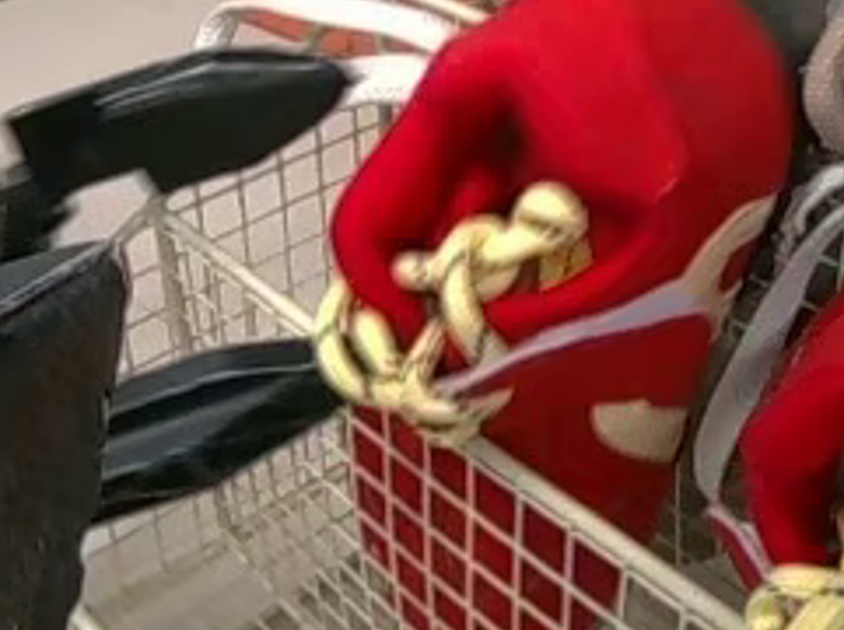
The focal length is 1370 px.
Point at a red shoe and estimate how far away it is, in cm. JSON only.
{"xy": [611, 117], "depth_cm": 21.5}
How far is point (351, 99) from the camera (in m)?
0.298
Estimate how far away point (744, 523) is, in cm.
21.8
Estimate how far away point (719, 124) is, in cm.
22.3
